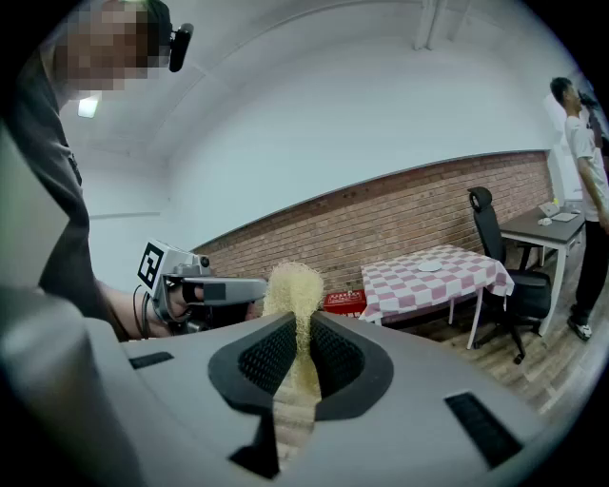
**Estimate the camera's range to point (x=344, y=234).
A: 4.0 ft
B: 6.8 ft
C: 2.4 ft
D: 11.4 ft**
A

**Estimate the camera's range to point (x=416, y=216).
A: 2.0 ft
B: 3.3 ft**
B

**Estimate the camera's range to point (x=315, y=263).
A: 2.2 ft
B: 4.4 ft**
B

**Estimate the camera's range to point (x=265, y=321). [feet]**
0.3 ft

